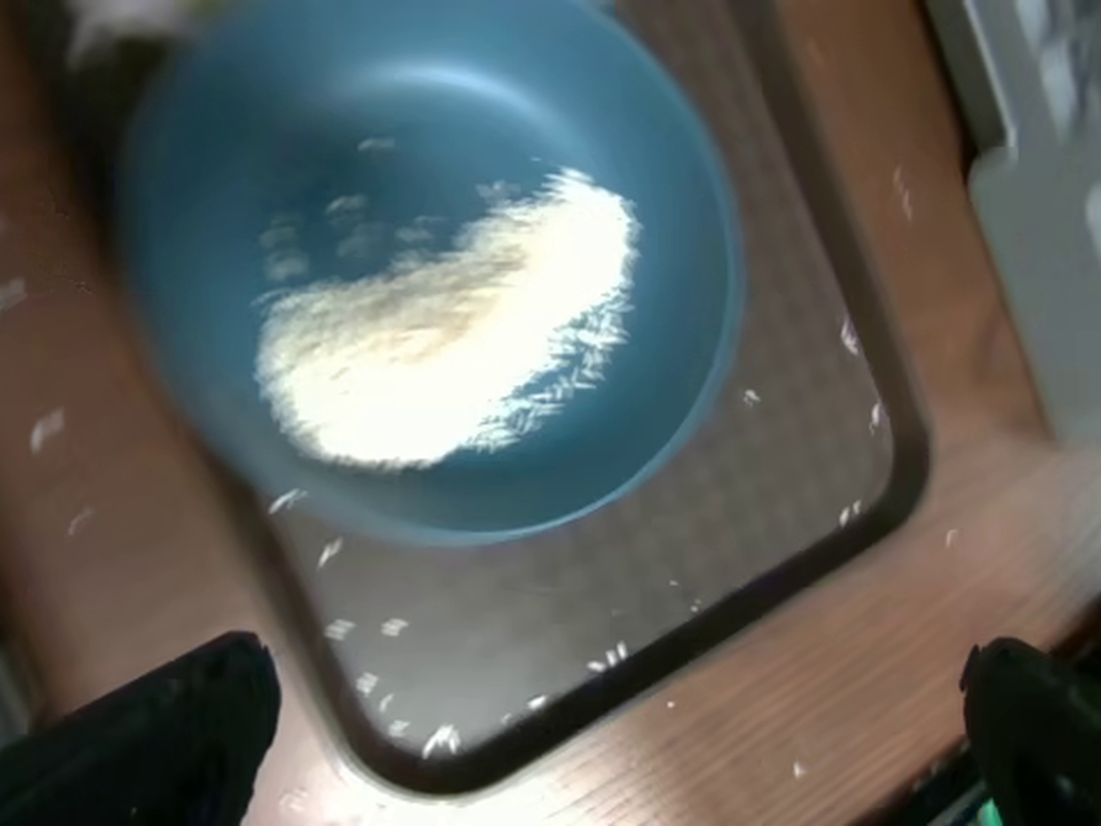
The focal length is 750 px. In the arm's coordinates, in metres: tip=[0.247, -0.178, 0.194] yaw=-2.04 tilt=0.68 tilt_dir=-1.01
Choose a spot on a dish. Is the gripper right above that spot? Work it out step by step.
Dish: at (638, 207)
Where the gripper would land: (408, 560)
Offset right in the picture ≈ 0.085 m
Offset up in the picture ≈ 0.143 m
Picture right, in the arm's axes = (cos(yaw), sin(yaw)) = (cos(-2.04), sin(-2.04)) = (-0.452, -0.892)
Picture up, in the arm's axes = (-sin(yaw), cos(yaw)) = (0.892, -0.452)
Move = offset right · picture right + offset up · picture up = 0.085 · (-0.452, -0.892) + 0.143 · (0.892, -0.452) = (0.089, -0.140) m
Goal = tip + move = (0.247, -0.178) + (0.089, -0.140) = (0.336, -0.318) m
Length of the move = √(0.089² + (-0.140)²) = 0.166 m
Lined up (within 0.02 m)? 0.166 ≥ 0.02, so no
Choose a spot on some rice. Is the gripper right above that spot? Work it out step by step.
Rice: at (443, 322)
Where the gripper would land: (408, 560)
Offset right in the picture ≈ 0.010 m
Offset up in the picture ≈ 0.091 m
Picture right, in the arm's axes = (cos(yaw), sin(yaw)) = (cos(-2.04), sin(-2.04)) = (-0.452, -0.892)
Picture up, in the arm's axes = (-sin(yaw), cos(yaw)) = (0.892, -0.452)
Move = offset right · picture right + offset up · picture up = 0.010 · (-0.452, -0.892) + 0.091 · (0.892, -0.452) = (0.077, -0.050) m
Goal = tip + move = (0.247, -0.178) + (0.077, -0.050) = (0.324, -0.228) m
Length of the move = √(0.077² + (-0.050)²) = 0.092 m
Lined up (within 0.02 m)? 0.092 ≥ 0.02, so no
